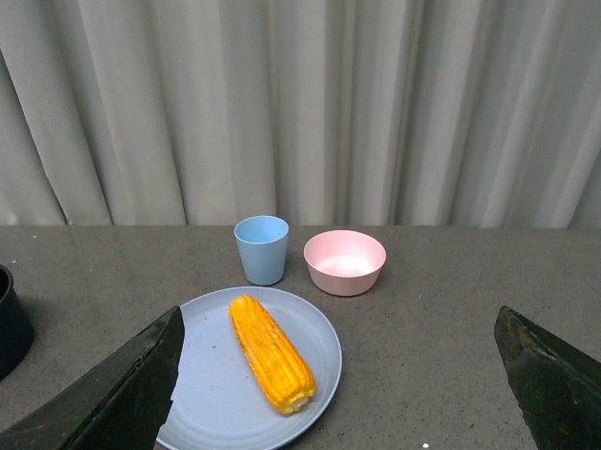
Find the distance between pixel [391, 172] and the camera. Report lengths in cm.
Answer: 68.1 cm.
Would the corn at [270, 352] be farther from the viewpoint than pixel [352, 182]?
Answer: no
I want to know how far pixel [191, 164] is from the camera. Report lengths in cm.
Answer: Looks like 67.3 cm.
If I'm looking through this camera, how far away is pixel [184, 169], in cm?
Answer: About 68.3 cm from the camera.
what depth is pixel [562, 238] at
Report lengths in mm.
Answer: That's 679 mm.
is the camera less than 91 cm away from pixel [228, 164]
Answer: yes
